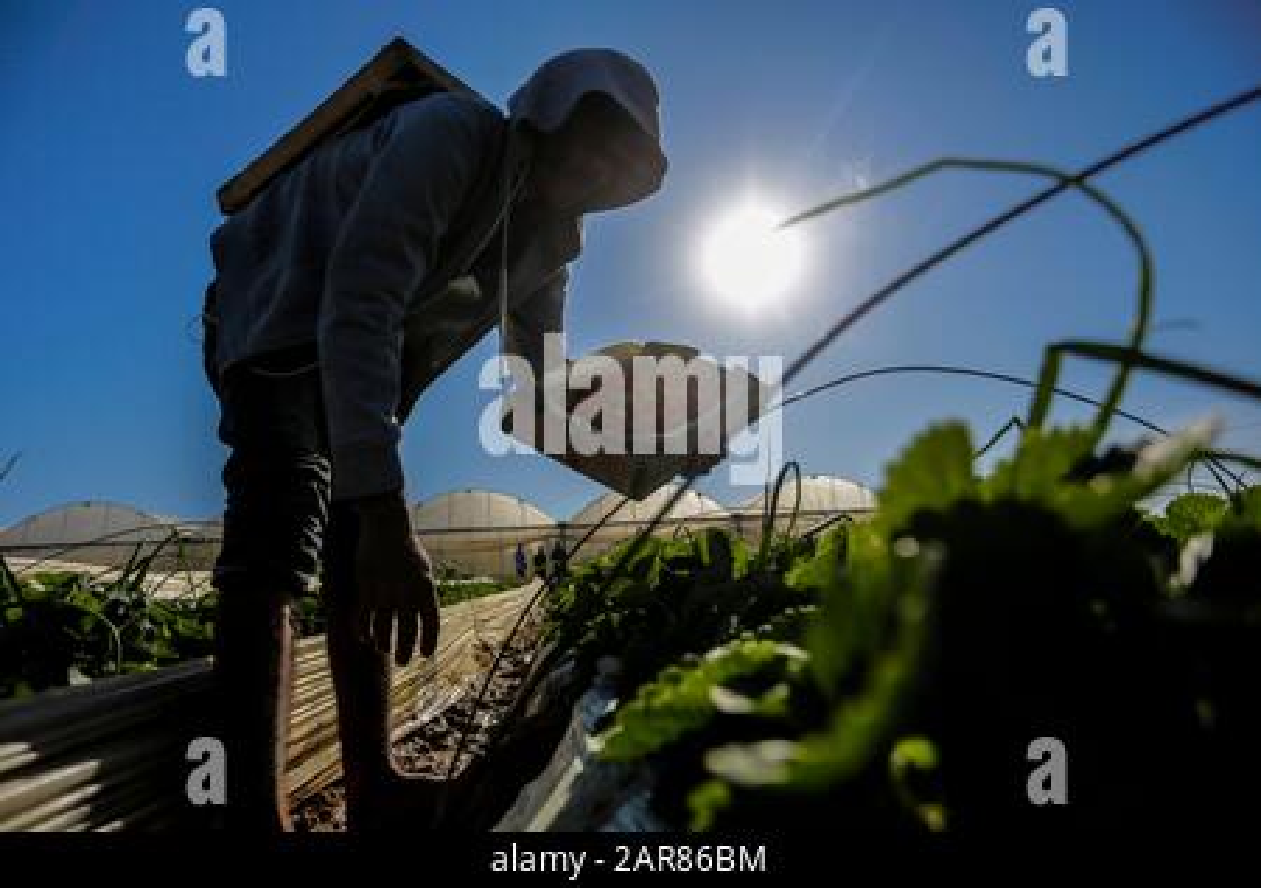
How long is the hoodie sleeve at (390,278) from one end to the other? Roughly is fine.
0.6 m
Where along the depth axis is the hoodie sleeve at (390,278), counting from the camera? Roughly is fine.
1.4 m
